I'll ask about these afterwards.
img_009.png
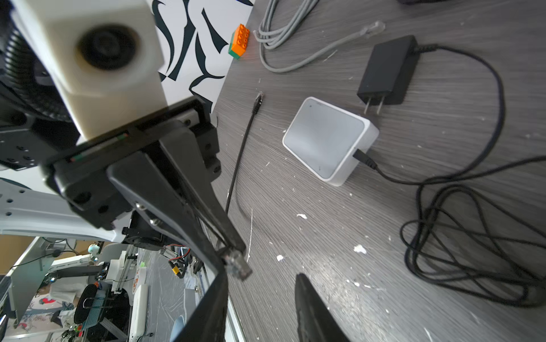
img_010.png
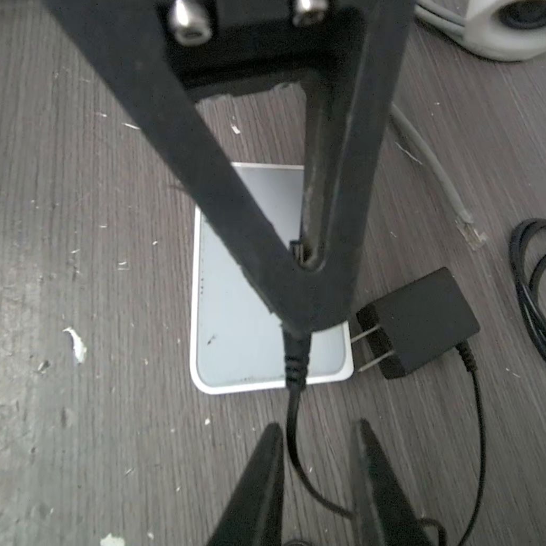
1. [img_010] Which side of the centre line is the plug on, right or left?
Right.
